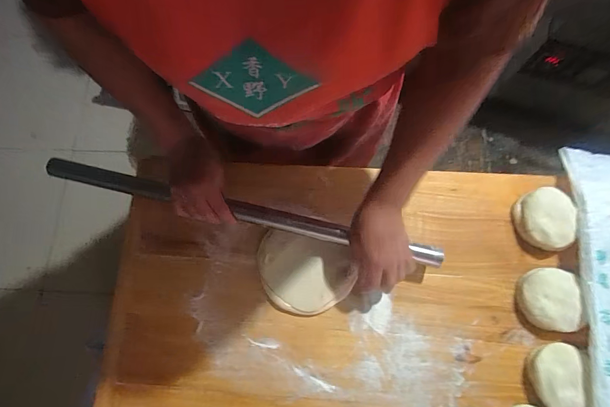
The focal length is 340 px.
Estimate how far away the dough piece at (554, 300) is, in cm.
53.3
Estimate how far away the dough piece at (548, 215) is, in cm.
56.4
